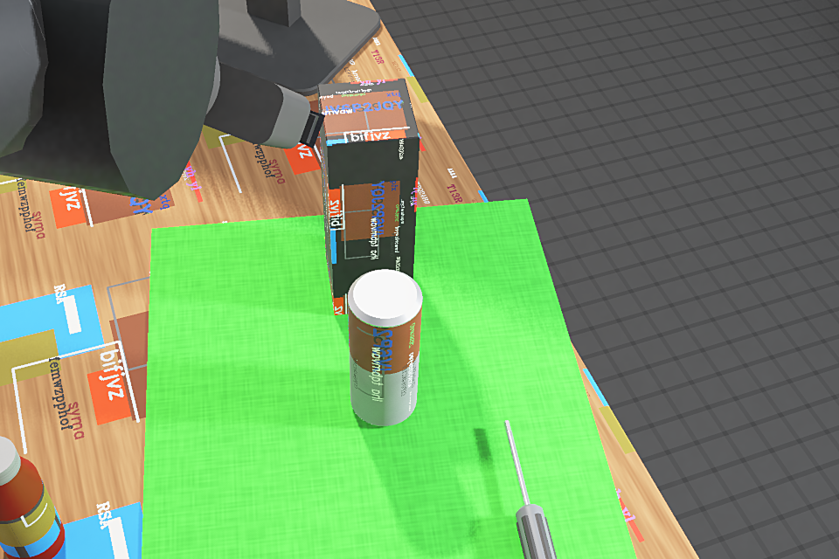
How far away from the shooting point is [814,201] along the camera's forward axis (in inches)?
88.73

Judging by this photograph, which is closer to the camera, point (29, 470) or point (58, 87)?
point (58, 87)

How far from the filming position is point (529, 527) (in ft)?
2.425

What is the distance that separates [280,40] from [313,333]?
1.317 feet

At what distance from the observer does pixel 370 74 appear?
1.109m

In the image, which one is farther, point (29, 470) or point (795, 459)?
point (795, 459)

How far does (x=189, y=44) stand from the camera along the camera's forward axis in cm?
34.4

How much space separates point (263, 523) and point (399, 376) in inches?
5.78

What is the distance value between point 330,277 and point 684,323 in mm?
1283

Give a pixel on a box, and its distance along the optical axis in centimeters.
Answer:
[367,181], 77.4 centimeters

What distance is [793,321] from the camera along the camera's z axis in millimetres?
2027

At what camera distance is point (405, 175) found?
0.777 m

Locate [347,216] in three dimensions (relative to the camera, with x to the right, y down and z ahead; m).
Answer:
(-0.056, -0.049, 0.798)

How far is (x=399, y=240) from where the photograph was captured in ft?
2.721

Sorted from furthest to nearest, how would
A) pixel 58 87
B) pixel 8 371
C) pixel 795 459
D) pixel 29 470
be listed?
pixel 795 459 → pixel 8 371 → pixel 29 470 → pixel 58 87

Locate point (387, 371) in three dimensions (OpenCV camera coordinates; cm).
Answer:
(-2.3, 6.7, 75.6)

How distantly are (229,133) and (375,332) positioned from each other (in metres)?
0.274

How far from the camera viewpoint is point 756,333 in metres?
2.004
